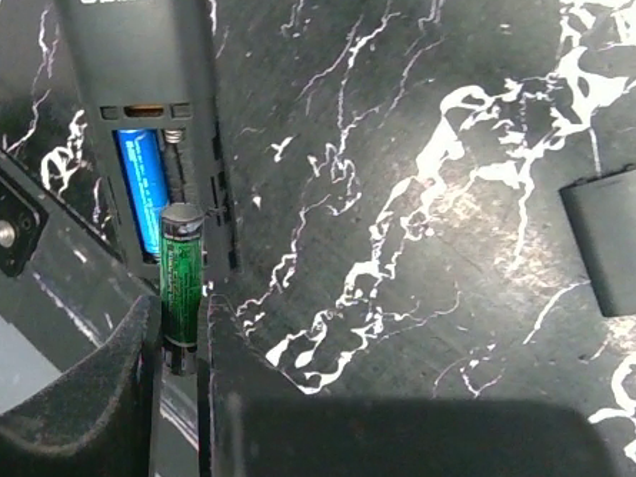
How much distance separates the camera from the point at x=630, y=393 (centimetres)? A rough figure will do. 32
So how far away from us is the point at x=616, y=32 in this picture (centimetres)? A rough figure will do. 28
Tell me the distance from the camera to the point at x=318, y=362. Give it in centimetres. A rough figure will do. 38
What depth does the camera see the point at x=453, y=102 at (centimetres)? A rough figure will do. 31
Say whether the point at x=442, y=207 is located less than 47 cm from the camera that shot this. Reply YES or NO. YES
